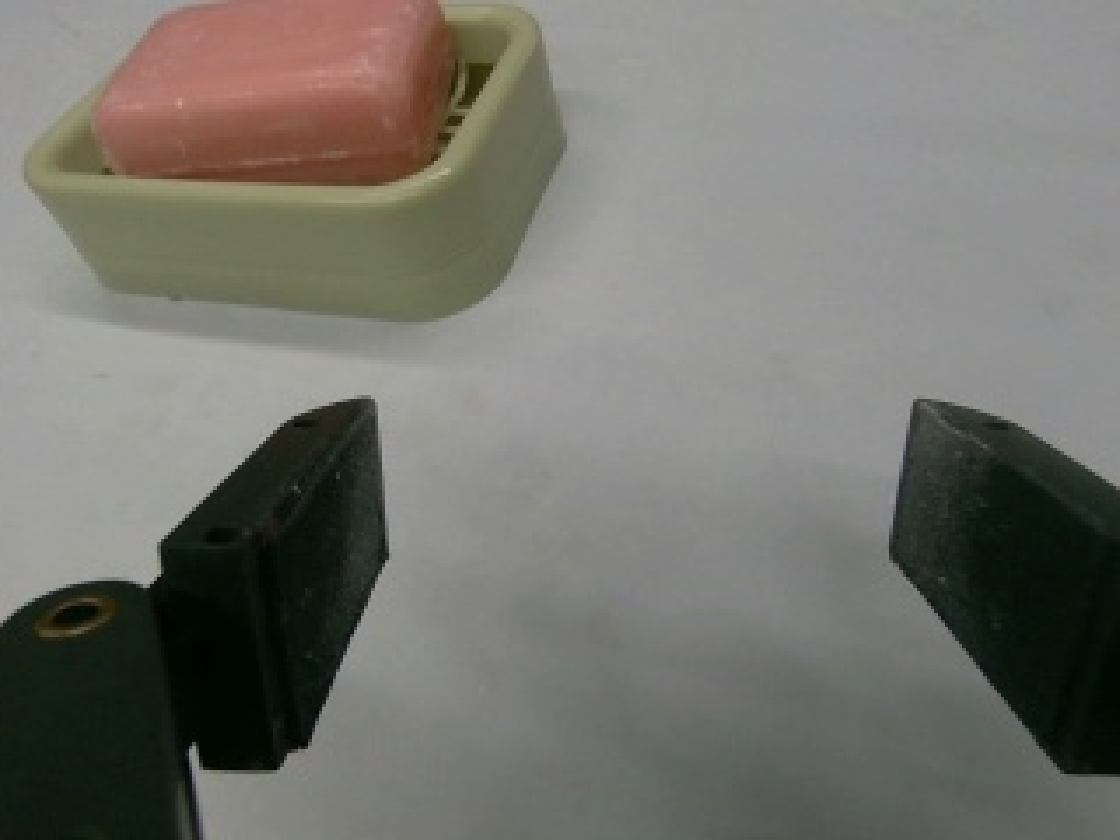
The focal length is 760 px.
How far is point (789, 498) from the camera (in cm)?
13.8
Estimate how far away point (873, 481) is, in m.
0.14
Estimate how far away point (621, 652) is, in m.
0.13
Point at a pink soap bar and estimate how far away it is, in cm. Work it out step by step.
Position in the image: (264, 89)
Edge pixels: (106, 92), (446, 92)
Size in pixels = 446 - 106 = 340 px
Physical size ≈ 7.6 cm
Distance = focal length × physical size / size in pixels = 760 × 7.6 / 340 = 17.0 cm
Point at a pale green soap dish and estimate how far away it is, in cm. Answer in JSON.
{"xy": [393, 253], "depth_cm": 16.4}
